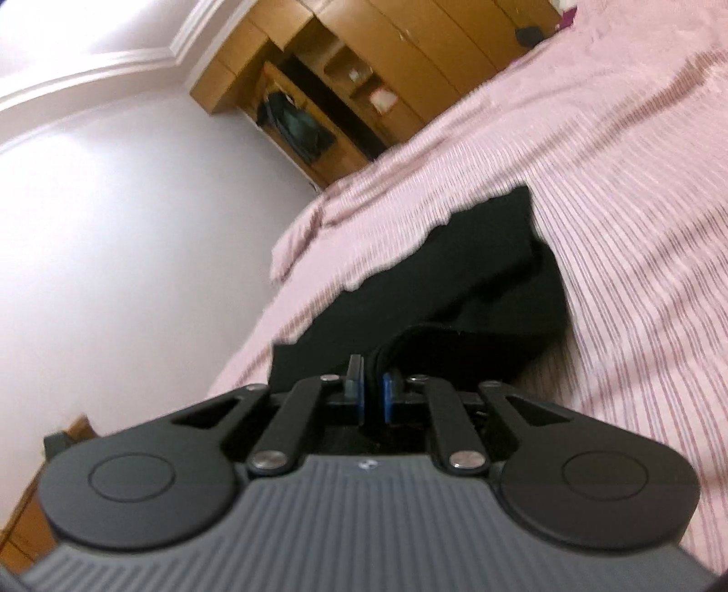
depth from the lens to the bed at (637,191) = 0.25 m
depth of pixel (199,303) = 2.01 m
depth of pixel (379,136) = 3.28 m
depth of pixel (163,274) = 1.86 m
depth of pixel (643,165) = 0.26 m
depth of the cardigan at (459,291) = 0.36 m
